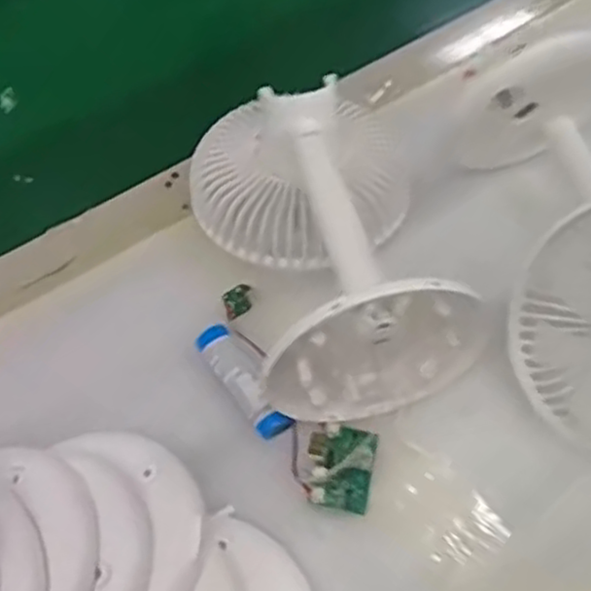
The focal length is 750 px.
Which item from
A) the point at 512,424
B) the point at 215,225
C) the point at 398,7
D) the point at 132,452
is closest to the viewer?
the point at 132,452

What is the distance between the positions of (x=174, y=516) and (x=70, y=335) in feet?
0.420

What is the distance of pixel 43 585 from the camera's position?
0.296 meters

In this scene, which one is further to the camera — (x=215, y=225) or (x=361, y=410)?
(x=215, y=225)

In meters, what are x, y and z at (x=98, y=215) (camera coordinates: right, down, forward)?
(-0.121, -0.049, 0.461)

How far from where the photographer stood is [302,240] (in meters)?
0.414

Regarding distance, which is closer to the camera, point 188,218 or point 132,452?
point 132,452

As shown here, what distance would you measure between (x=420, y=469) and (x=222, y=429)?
0.105m

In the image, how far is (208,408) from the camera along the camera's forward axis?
395 mm

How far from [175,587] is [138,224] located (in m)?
0.220

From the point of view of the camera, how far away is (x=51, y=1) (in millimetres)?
636

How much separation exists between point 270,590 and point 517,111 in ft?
0.945

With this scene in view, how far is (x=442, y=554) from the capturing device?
1.237 ft

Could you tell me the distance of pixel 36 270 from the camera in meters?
0.439

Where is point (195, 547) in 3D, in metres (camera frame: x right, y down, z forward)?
(-0.043, 0.109, 0.324)

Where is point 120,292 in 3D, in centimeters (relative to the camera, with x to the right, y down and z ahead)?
(-9.9, -0.2, 42.2)

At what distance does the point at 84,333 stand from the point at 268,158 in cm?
13.9

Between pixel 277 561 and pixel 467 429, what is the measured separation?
120mm

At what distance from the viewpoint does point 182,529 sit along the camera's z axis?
1.071 ft

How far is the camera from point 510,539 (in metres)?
0.377

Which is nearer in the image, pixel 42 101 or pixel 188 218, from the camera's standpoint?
pixel 188 218

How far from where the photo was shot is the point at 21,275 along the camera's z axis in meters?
0.437

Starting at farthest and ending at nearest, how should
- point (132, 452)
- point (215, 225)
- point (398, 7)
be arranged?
point (398, 7) → point (215, 225) → point (132, 452)
